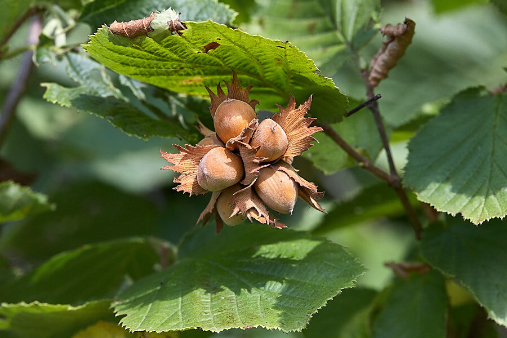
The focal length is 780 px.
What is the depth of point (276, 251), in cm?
32.0
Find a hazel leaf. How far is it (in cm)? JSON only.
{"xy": [218, 64], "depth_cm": 28.8}
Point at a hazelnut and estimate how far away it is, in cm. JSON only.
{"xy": [219, 169], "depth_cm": 25.8}
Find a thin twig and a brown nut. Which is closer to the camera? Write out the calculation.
Thin twig: at (390, 159), depth ≈ 32.5 cm
Brown nut: at (276, 190), depth ≈ 25.9 cm
Compare the depths: 25.9 < 32.5
Closer to the camera: brown nut
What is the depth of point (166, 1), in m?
0.329
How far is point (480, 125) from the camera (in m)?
0.325
